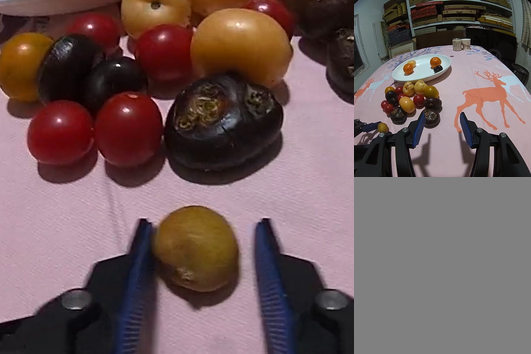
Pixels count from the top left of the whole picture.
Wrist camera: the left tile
(1) Depth reading at the small yellow-brown fruit at <197, 249> (centimetres)?
Solution: Approx. 10.5 cm
(2) Before I do anything, I need to know how wide the small yellow-brown fruit at <197, 249> is. (in centimetres)
Solution: Approx. 2.7 cm
